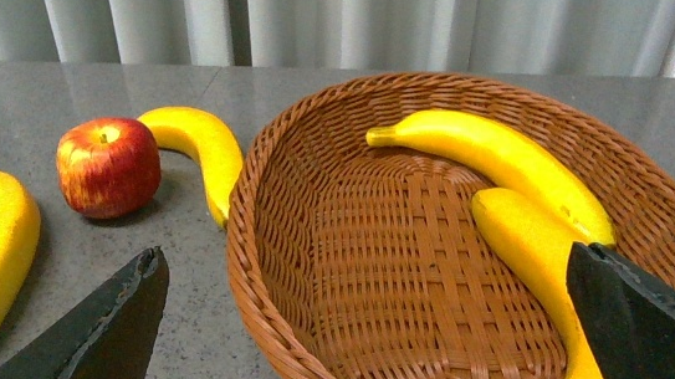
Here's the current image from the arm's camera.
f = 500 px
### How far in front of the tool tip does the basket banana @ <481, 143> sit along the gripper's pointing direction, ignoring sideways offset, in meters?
0.247

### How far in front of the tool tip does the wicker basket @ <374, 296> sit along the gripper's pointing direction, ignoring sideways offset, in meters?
0.126

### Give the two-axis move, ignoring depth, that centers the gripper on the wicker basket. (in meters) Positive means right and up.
(+0.027, -0.146)

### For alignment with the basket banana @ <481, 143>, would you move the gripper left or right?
right

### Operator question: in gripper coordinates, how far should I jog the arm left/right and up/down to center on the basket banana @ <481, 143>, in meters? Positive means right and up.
(+0.117, -0.114)

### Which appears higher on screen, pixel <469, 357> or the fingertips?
the fingertips

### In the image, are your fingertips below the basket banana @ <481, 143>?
yes

